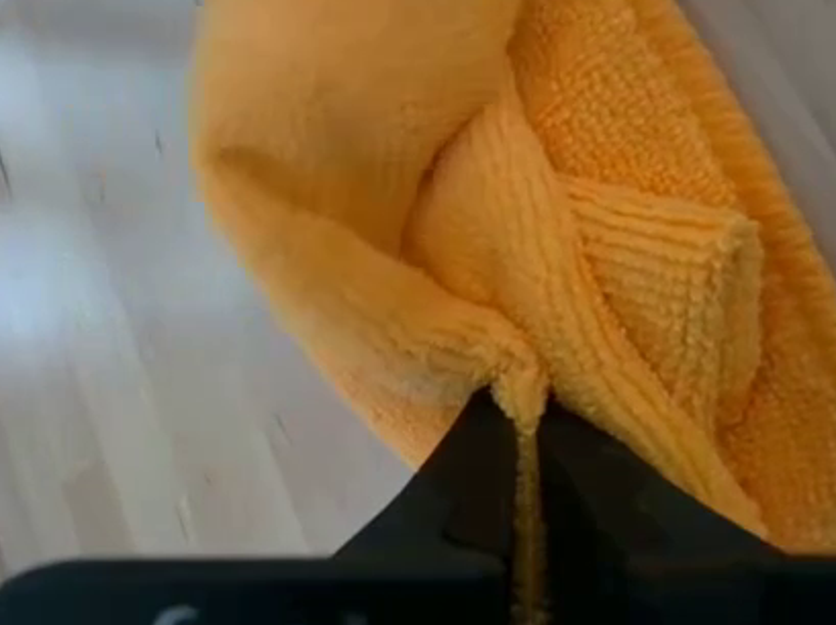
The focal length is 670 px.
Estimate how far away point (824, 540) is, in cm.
8.6
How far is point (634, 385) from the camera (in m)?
0.086
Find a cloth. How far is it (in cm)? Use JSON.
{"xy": [499, 205], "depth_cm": 9.9}
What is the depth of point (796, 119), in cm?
8.7
